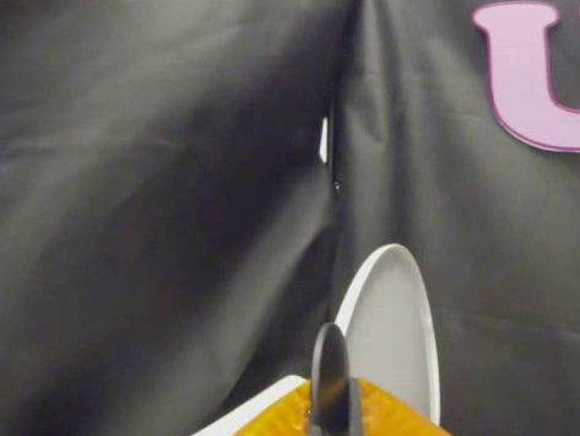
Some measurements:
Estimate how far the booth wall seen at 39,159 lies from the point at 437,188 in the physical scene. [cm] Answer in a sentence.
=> A string stretched from the point at 437,188 to the booth wall seen at 39,159 would measure 49.9 cm.
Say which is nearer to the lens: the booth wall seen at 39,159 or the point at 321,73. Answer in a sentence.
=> In the comparison between the booth wall seen at 39,159 and the point at 321,73, the closer to the camera is the booth wall seen at 39,159.
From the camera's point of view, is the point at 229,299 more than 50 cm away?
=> No
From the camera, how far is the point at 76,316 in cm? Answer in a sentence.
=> The picture puts the point at 76,316 at a depth of 25.6 cm.
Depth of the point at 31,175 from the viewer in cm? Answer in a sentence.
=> Looking through the camera, the point at 31,175 is about 24.0 cm away.
